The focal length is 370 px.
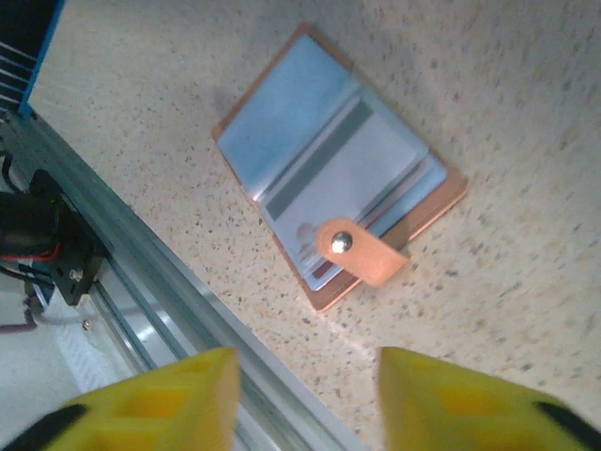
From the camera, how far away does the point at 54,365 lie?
368mm

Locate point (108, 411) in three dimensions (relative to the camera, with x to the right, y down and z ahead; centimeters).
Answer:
(-3.3, 3.1, 6.2)

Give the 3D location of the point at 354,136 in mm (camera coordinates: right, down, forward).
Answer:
(29, -51, 203)

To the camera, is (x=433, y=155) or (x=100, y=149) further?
(x=100, y=149)

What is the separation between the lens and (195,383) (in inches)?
2.79

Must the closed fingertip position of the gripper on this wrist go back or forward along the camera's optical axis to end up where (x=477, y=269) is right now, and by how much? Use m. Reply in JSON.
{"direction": "forward", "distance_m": 0.074}

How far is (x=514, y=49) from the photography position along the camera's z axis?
17.3 centimetres

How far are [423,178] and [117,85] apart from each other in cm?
35.2

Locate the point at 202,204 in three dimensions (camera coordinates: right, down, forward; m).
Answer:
(-0.076, -0.019, 0.281)

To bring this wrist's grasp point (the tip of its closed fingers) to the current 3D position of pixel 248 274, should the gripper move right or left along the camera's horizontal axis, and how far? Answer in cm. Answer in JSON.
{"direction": "left", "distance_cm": 3.7}

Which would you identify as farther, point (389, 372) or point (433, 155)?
point (433, 155)

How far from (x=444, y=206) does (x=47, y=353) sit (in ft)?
1.367

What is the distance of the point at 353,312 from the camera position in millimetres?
198

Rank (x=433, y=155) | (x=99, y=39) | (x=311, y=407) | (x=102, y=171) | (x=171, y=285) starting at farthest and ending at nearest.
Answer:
1. (x=99, y=39)
2. (x=102, y=171)
3. (x=171, y=285)
4. (x=311, y=407)
5. (x=433, y=155)

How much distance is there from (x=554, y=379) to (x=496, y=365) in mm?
21

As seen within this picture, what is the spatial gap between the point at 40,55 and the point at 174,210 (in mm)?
466

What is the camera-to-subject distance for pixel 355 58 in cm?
22.3

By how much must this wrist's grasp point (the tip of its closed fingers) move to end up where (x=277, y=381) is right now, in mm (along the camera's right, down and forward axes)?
(-16, 56, 125)

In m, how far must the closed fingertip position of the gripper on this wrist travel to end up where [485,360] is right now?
0.106

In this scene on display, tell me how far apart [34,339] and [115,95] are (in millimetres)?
282

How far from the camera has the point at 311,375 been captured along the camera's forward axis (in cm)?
20.6

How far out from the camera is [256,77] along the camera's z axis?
0.882 feet

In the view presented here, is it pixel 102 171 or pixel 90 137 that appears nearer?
pixel 102 171

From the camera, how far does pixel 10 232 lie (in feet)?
1.113

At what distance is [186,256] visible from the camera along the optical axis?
0.282m

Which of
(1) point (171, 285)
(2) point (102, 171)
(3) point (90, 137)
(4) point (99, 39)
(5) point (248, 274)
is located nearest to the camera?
(5) point (248, 274)

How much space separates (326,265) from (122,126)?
0.282m
